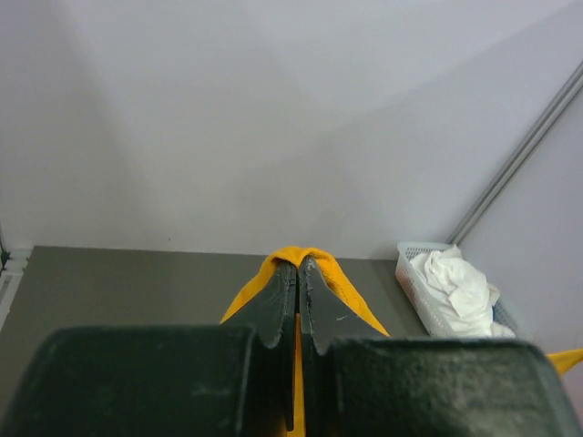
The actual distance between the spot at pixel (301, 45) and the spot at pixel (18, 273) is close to 28 inches.
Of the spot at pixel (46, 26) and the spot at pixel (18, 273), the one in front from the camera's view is the spot at pixel (46, 26).
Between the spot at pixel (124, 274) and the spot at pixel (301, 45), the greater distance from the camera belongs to the spot at pixel (124, 274).
